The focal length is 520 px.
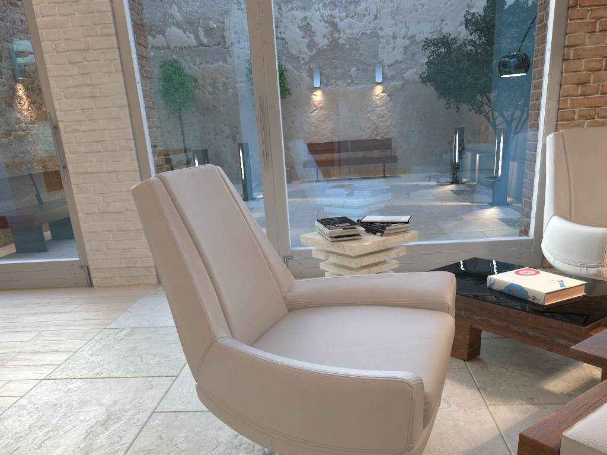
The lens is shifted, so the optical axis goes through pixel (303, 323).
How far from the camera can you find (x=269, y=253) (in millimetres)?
2028

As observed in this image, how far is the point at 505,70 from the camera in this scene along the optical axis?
352 cm

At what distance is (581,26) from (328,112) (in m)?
1.69

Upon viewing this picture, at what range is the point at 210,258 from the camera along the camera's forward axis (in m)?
1.68

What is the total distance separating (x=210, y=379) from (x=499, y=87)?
3.13 metres

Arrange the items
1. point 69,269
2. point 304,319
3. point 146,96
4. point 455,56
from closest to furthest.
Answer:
point 304,319, point 455,56, point 146,96, point 69,269

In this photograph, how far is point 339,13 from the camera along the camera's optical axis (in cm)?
347

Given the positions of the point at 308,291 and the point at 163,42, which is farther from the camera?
the point at 163,42

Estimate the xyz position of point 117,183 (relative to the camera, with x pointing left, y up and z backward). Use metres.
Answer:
(1.41, 1.06, -3.90)

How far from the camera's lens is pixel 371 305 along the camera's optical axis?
80.0 inches

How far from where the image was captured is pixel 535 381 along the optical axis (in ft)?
7.41

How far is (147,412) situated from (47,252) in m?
2.66

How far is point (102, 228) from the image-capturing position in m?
4.03

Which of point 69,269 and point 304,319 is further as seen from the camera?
point 69,269

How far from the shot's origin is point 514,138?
3.66 meters

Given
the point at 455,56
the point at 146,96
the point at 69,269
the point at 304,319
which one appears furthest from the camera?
the point at 69,269

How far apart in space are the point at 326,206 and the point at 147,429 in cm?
240

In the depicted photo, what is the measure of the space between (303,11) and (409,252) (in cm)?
182

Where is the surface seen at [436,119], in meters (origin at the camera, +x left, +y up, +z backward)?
(-0.94, 1.44, -3.66)

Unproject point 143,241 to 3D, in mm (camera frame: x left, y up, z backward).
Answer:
(1254, 645, -4042)

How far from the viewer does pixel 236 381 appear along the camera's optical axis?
1480 millimetres

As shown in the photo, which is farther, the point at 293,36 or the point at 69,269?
the point at 69,269

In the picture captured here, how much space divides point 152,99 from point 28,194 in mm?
1272
